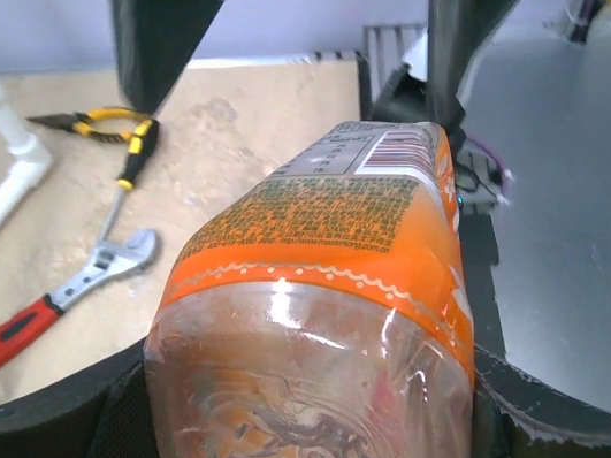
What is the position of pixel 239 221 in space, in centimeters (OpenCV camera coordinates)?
(-1.4, -0.2, 10.6)

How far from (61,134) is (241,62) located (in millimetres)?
267

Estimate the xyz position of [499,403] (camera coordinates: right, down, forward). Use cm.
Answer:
(3.1, 2.8, 7.7)

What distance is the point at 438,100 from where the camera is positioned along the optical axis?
0.407 ft

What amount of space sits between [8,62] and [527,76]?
0.802 metres

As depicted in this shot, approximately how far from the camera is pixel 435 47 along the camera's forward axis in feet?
0.394

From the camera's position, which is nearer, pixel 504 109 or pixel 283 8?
pixel 504 109

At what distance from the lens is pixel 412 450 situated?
8.3 centimetres

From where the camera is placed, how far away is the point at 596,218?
1.730 ft

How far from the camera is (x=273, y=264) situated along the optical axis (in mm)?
91

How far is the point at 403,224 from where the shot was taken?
101 mm

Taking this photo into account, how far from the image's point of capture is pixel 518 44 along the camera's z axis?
696 millimetres

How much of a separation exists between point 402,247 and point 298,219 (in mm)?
22

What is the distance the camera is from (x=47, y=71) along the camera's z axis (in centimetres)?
77.2

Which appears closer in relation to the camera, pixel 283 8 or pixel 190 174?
pixel 190 174

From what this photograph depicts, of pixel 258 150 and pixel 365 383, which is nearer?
pixel 365 383

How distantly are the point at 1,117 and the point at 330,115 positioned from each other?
383mm

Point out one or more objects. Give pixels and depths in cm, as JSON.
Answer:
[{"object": "bottle", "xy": [327, 334], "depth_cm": 8.2}]
